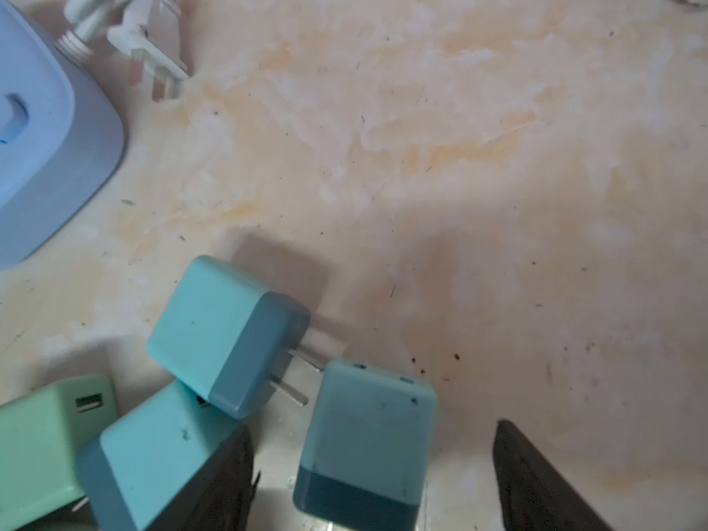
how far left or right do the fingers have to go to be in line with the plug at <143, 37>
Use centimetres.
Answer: left by 9.3 centimetres
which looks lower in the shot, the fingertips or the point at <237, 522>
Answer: the point at <237, 522>
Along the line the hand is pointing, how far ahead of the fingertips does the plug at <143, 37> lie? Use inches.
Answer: about 4.2 inches
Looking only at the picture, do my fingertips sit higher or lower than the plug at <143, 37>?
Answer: lower
